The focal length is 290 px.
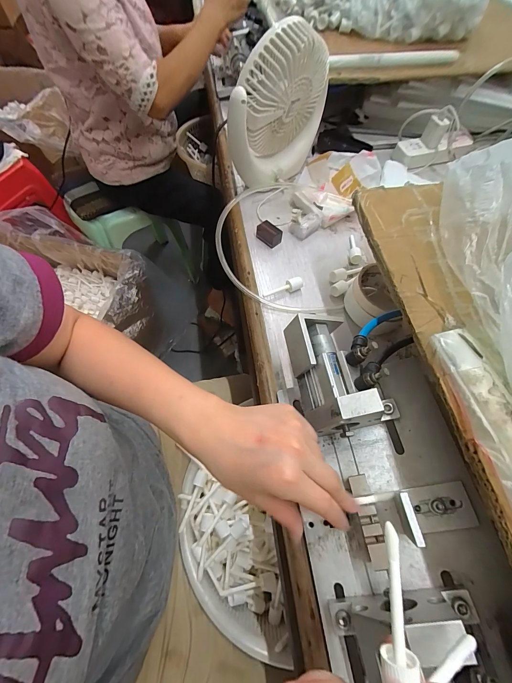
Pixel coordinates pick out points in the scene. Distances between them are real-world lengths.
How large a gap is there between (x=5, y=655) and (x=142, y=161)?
3.052 feet

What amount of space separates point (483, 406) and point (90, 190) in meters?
1.106

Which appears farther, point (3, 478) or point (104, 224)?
point (104, 224)

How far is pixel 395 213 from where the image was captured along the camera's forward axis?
337mm

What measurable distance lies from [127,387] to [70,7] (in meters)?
0.692

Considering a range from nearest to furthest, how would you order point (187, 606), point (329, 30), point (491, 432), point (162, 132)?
point (491, 432), point (187, 606), point (329, 30), point (162, 132)

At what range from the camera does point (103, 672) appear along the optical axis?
298 mm

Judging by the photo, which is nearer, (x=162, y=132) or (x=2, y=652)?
(x=2, y=652)

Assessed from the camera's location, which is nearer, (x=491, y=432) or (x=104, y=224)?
(x=491, y=432)

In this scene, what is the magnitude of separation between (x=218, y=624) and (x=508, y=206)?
57.8 centimetres

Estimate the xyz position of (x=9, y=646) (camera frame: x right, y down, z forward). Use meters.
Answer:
(-0.121, 0.150, 0.145)

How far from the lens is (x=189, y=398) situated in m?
0.255

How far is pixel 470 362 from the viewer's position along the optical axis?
0.229m

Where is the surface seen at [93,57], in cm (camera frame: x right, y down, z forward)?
(-30.8, -53.9, 55.9)

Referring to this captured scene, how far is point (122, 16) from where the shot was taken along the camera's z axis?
21.14 inches

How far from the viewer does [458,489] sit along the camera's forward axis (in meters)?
0.264

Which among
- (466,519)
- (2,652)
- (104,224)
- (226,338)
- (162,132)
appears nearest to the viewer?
(2,652)

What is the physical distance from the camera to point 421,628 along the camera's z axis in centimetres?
19.0

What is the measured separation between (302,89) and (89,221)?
2.479ft

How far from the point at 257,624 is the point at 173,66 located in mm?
1111

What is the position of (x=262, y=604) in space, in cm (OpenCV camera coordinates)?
(1.0, 39.8, 44.6)

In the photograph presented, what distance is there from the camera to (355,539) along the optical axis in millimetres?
275

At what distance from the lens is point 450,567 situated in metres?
0.248
